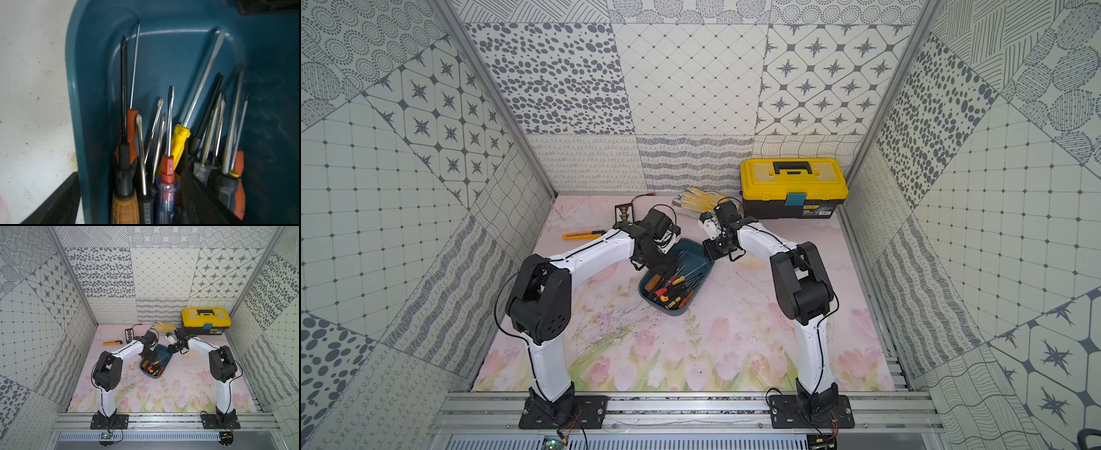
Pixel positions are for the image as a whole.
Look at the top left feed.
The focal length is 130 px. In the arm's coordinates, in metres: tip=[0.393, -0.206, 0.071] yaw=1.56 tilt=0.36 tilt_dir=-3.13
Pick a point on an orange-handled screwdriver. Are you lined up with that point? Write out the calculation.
Orange-handled screwdriver: pixel (124, 209)
Spot straight below the gripper: (132, 147)
Offset right in the picture ~ -0.006 m
Offset up in the picture ~ -0.016 m
Picture right, in the arm's axes = (cos(yaw), sin(yaw)) = (cos(1.56), sin(1.56)) = (0.011, 1.000)
Picture up, in the arm's axes = (-sin(yaw), cos(yaw)) = (-1.000, 0.011)
Move = offset right * picture right + offset up * picture up = -0.006 * (0.011, 1.000) + (-0.016) * (-1.000, 0.011) = (0.016, -0.006) m
Target = tip + move = (0.393, -0.206) + (0.016, -0.006) = (0.409, -0.212) m
Distance to move = sqrt(0.016**2 + (-0.006)**2) = 0.017 m
Lined up (within 0.02 m)? 0.017 < 0.02, so yes
